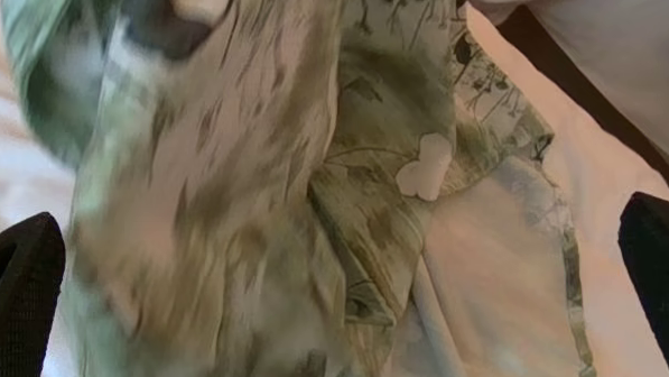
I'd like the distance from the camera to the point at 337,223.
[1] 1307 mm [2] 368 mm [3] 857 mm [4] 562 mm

2

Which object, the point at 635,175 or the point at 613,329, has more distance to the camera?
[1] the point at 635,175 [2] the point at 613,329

1

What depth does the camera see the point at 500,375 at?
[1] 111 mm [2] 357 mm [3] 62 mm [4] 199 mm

2

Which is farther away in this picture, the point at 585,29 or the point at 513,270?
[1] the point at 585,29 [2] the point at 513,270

1

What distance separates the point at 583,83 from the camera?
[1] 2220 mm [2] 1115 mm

2

